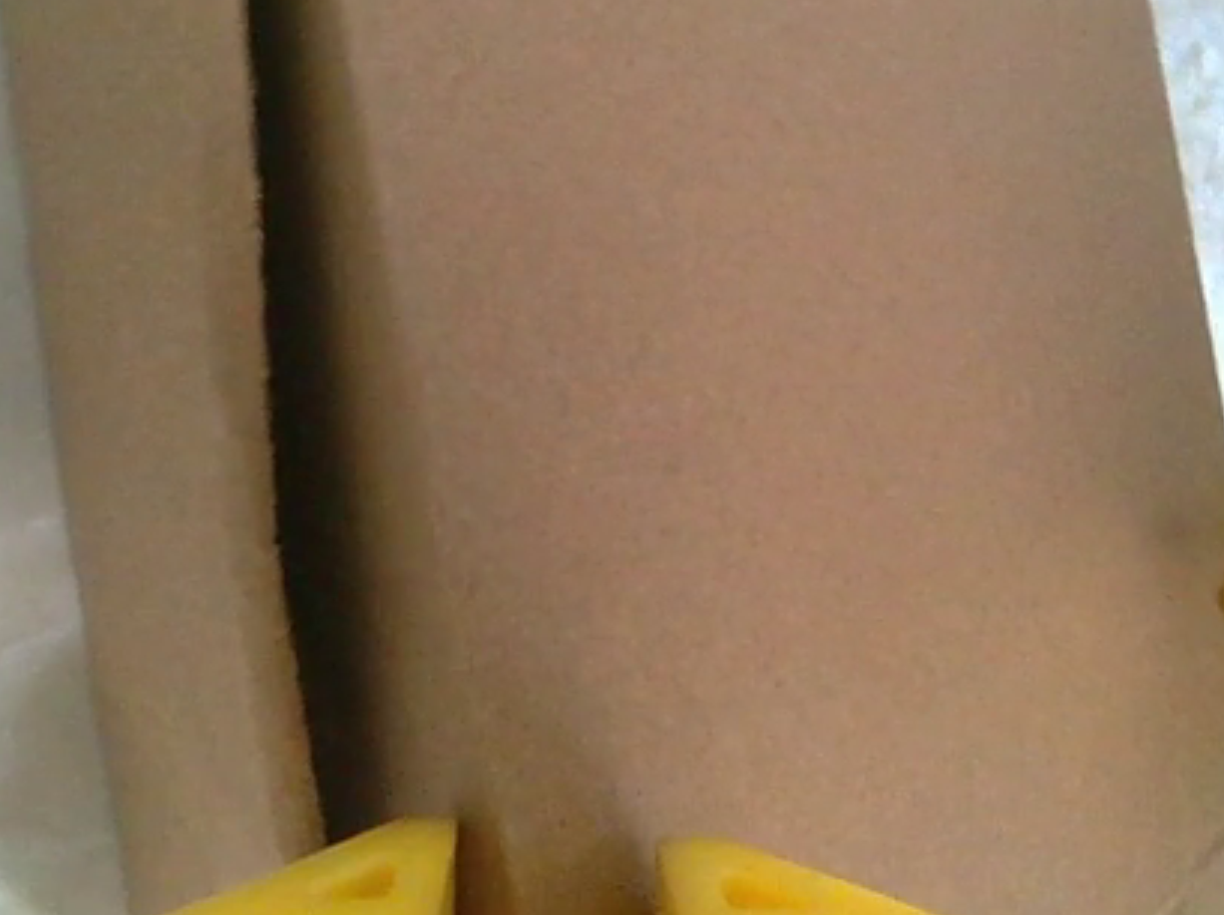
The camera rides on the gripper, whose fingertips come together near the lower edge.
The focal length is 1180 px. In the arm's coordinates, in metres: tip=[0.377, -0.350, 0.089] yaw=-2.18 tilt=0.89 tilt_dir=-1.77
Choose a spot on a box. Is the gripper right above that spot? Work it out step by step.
Box: at (755, 464)
Where the gripper would land: (561, 887)
Gap right in the image ≈ 0.024 m
Gap up in the image ≈ 0.032 m
Image right, in the arm's axes = (cos(yaw), sin(yaw)) = (cos(-2.18), sin(-2.18)) = (-0.572, -0.820)
Image up, in the arm's axes = (-sin(yaw), cos(yaw)) = (0.820, -0.572)
Move = gap right × image right + gap up × image up = 0.024 × (-0.572, -0.820) + 0.032 × (0.820, -0.572) = (0.013, -0.038) m
Target = tip + move = (0.377, -0.350) + (0.013, -0.038) = (0.390, -0.388) m
Length of the move = √(0.013² + (-0.038)²) = 0.040 m
Lined up (within 0.02 m)? 0.040 ≥ 0.02, so no
